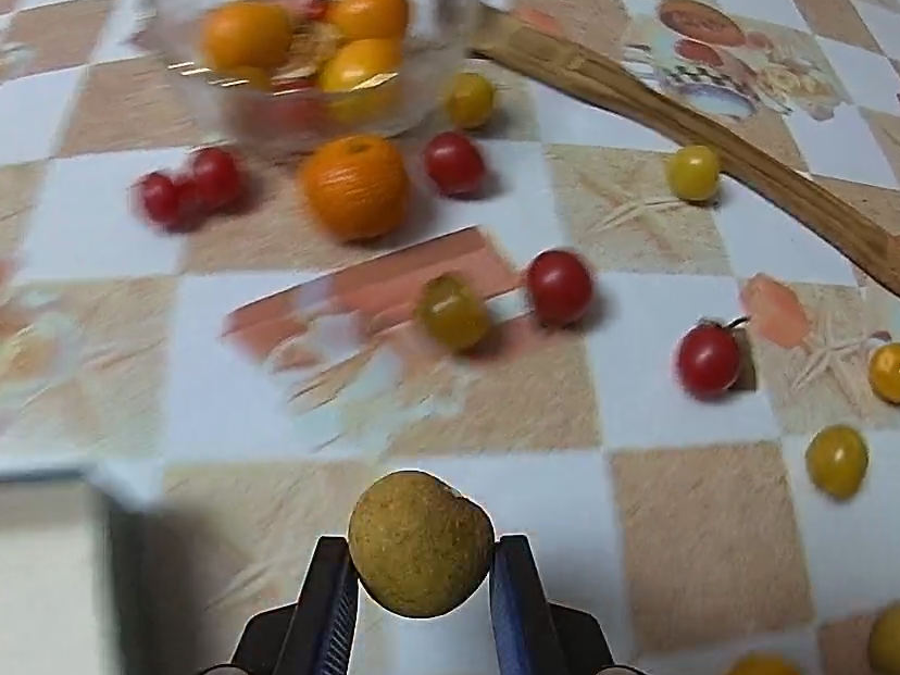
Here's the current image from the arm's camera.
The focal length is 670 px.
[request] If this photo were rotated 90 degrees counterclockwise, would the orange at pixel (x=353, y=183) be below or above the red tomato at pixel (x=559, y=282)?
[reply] below
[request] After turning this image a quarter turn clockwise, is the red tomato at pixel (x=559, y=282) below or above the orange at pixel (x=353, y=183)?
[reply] below
